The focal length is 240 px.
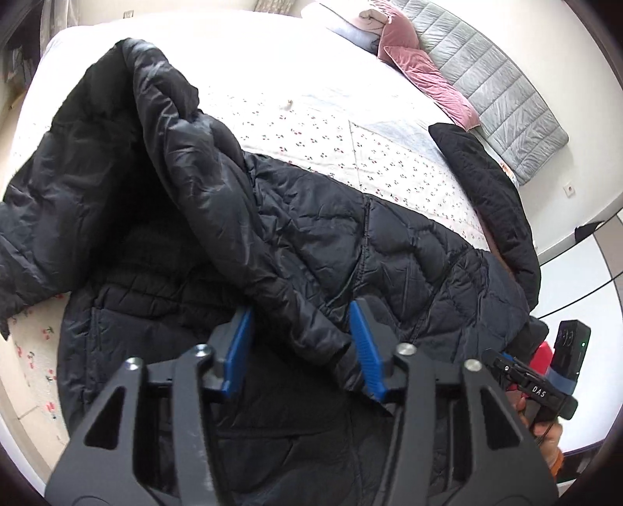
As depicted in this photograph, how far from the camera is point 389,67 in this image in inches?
40.59

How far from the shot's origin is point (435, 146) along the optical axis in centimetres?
59.5

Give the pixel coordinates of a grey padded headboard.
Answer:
(505, 97)

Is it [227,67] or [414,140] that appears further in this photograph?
[414,140]

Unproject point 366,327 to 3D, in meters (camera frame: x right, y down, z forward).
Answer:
(0.025, 0.031, 0.088)

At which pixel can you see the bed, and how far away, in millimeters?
(331,129), 409 millimeters

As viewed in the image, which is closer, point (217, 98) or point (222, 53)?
point (217, 98)

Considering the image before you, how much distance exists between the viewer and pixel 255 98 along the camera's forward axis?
36.8 cm

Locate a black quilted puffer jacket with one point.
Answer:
(389, 249)

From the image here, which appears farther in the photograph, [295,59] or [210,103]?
[295,59]

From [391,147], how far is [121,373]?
21.57 inches

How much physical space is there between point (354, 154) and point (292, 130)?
117mm

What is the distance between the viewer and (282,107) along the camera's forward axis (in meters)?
0.384

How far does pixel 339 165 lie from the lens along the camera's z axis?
0.356 metres

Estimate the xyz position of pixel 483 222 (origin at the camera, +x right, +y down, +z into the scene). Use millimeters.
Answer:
(470, -67, 485)

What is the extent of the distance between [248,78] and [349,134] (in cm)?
24.7

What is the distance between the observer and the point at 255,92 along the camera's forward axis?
0.378 meters

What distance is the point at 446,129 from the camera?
552 mm

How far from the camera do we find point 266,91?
0.396 meters

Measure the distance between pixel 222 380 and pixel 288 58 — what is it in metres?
0.770
